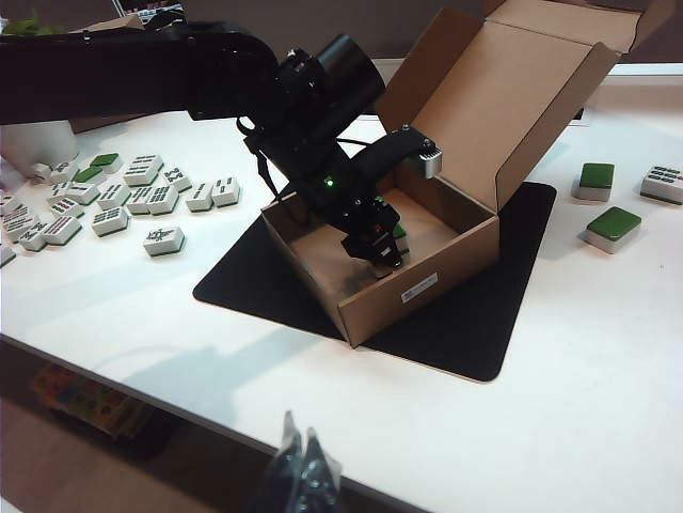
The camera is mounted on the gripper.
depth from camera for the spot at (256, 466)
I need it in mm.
about 1187 millimetres
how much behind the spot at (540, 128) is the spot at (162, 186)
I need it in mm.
about 366 millimetres
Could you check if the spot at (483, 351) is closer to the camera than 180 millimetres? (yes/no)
no
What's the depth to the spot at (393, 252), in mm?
about 486 millimetres
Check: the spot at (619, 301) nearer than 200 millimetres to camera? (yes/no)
no
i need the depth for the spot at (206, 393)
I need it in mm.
about 475 millimetres
